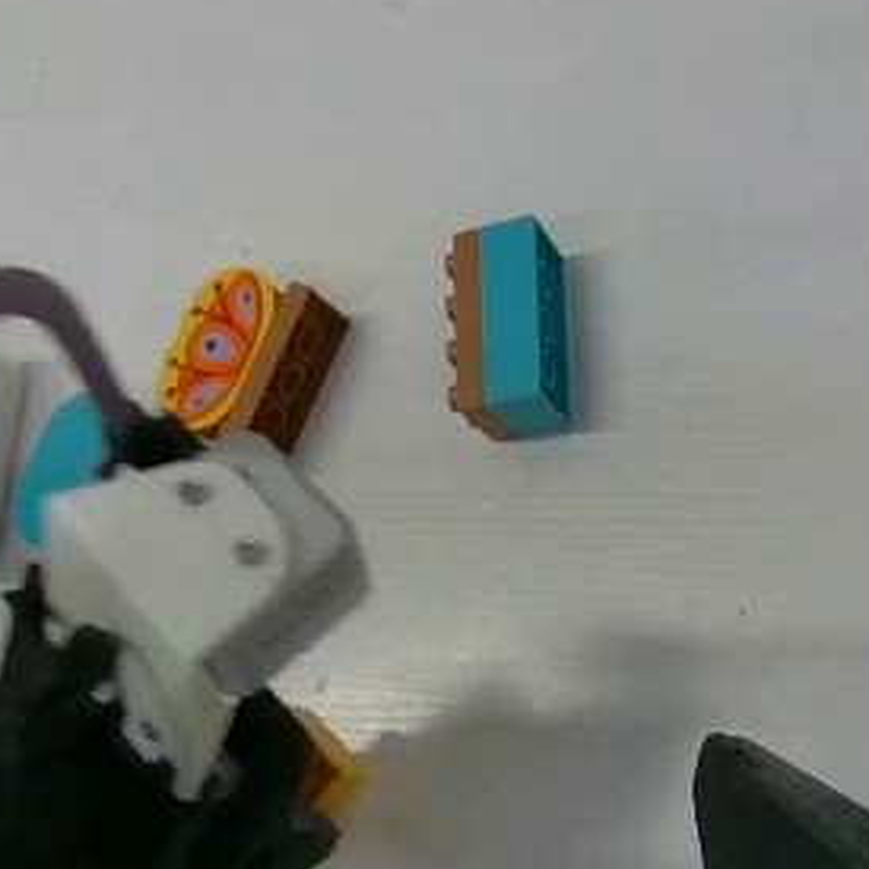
To shrink the gap between the brown lego @ x=280, y=391 and the teal oval lego @ x=71, y=455, which way in the picture should the brown lego @ x=280, y=391 be slid, right or left?
a. left b. right
a
From the viewpoint of someone standing in front of the camera but facing toward the lens, on which side, left or right, does the teal-topped brick @ x=528, y=394 sit relative to the teal oval lego @ x=71, y=455?
a. right b. left
b
Exchanging the brown lego @ x=280, y=391 with the teal-topped brick @ x=528, y=394, does the teal-topped brick @ x=528, y=394 travel toward the image's left or right side?
a. left b. right
a
